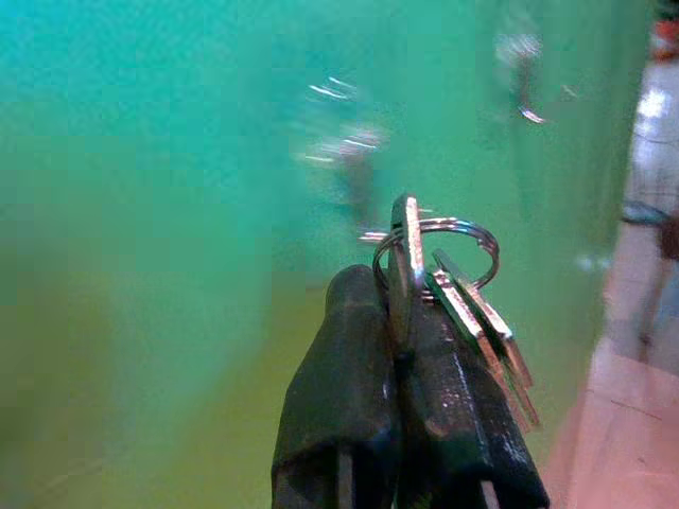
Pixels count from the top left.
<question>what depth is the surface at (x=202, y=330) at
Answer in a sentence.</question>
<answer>Relative to the camera, the surface at (x=202, y=330) sits at a depth of 10.6 centimetres.</answer>
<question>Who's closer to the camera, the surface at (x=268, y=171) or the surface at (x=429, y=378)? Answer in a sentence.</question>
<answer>Depth-wise, of the surface at (x=268, y=171) and the surface at (x=429, y=378), the nearer is the surface at (x=429, y=378).</answer>
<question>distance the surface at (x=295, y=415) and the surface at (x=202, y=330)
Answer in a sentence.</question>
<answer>A string stretched from the surface at (x=295, y=415) to the surface at (x=202, y=330) would measure 5.2 centimetres.</answer>
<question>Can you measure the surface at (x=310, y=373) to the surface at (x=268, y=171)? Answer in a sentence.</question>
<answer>In the real scene, the surface at (x=310, y=373) and the surface at (x=268, y=171) are separated by 6.0 centimetres, point to point.</answer>
